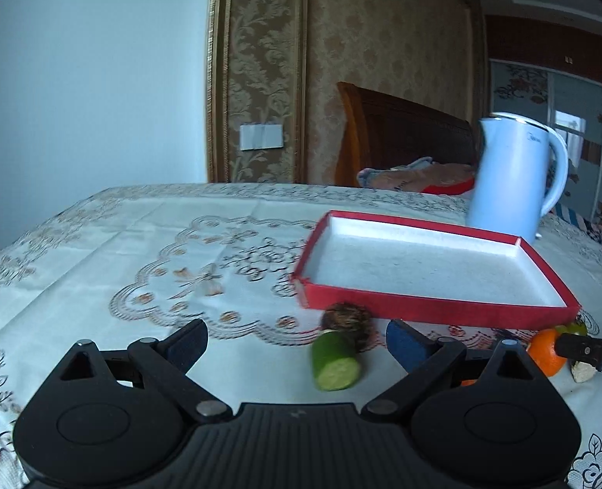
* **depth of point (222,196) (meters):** 0.60
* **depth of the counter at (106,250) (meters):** 0.36
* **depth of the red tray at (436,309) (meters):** 0.24
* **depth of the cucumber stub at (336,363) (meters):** 0.18
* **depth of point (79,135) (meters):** 0.71
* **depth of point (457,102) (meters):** 2.07
